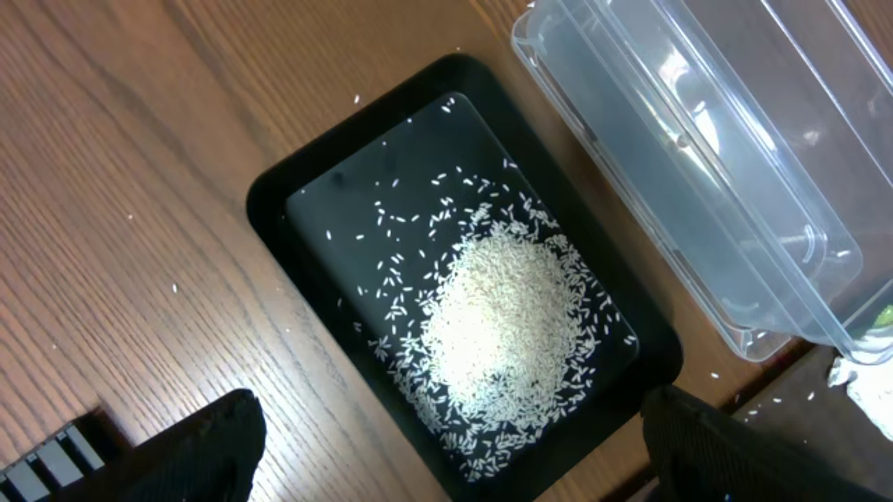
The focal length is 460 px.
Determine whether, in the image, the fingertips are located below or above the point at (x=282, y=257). below
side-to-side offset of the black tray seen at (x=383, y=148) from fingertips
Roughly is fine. left: 5 cm
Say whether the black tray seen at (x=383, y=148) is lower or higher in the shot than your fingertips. higher
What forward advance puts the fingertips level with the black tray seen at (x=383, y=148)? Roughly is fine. 26 cm
